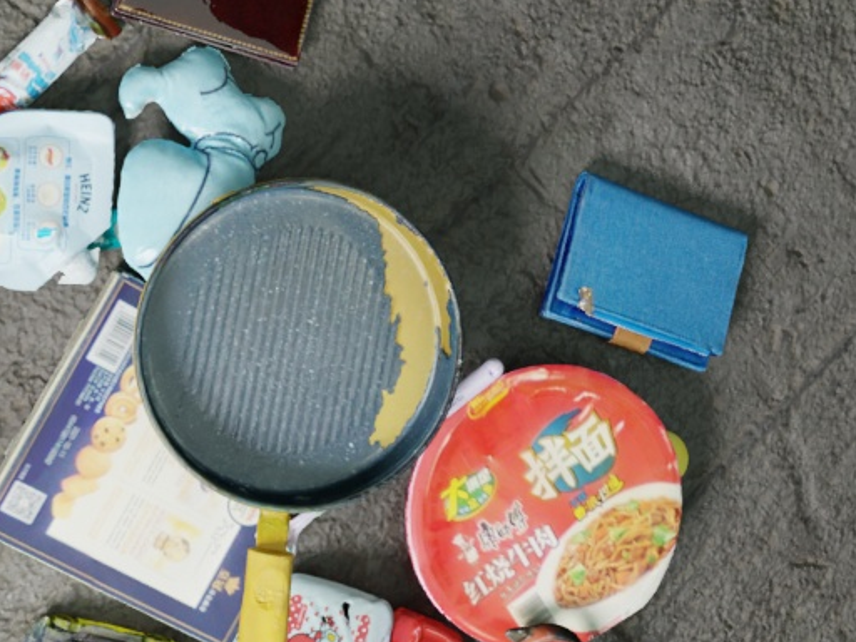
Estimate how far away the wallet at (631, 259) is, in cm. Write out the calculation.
Opposite edges: (559, 239), (733, 305)
Physical span across the view ≈ 12.8 cm
Span in the image = sqrt((733 - 559)^2 + (305 - 239)^2) = 186 px
Focal length ≈ 1530 px
Distance from the camera = focal length * physical span / span in the image = 1530 * 12.8 / 186 = 105.3 cm
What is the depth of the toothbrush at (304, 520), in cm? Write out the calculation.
Opposite edges: (288, 529), (496, 359)
Physical span across the view ≈ 16.9 cm
Span in the image = sqrt((496 - 288)^2 + (529 - 359)^2) = 269 px
Distance from the camera = focal length * physical span / span in the image = 1530 * 16.9 / 269 = 96.1 cm
